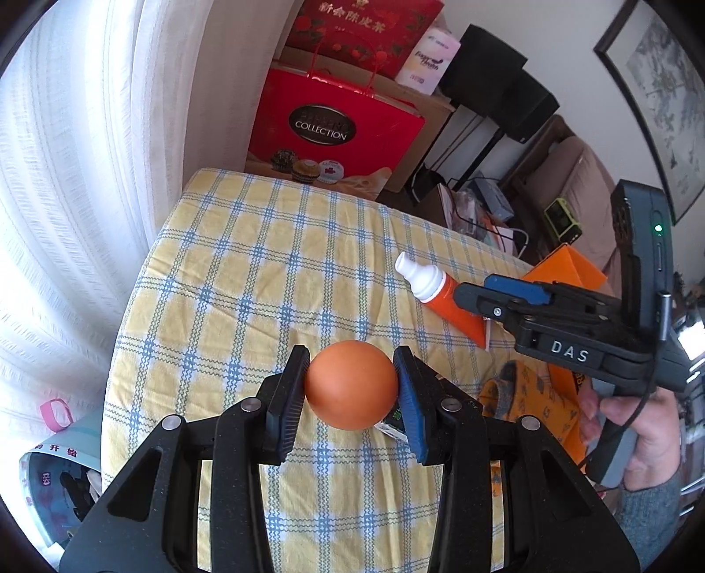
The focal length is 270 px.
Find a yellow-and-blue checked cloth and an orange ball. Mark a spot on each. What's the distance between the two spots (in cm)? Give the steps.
Yellow-and-blue checked cloth: at (273, 282), depth ≈ 19.7 cm
Orange ball: at (351, 385), depth ≈ 9.4 cm
Difference across the image ≈ 6.9 cm
Depth difference = 19.7 - 9.4 = 10.3 cm
Distance = √(difference across the image² + depth difference²) = √(6.9² + 10.3²) = 12.4 cm
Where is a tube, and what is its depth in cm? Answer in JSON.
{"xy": [441, 295], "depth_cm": 22.0}
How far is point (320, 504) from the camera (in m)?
0.123
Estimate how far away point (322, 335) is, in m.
0.188
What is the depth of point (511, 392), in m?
0.193
